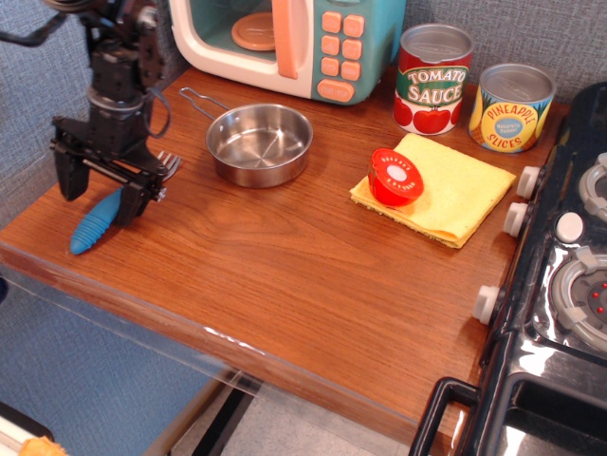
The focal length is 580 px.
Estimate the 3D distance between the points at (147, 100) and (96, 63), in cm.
5.4
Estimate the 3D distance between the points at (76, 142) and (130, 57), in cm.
10.0
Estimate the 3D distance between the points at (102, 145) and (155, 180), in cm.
4.7
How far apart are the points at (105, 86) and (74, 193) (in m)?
0.119
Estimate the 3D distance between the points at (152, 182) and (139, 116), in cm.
5.3
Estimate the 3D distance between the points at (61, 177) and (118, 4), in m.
0.175
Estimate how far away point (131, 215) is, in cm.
47.1
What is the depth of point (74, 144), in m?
0.469
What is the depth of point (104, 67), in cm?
41.0
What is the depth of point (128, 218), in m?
0.475
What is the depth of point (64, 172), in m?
0.473
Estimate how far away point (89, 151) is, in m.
0.475
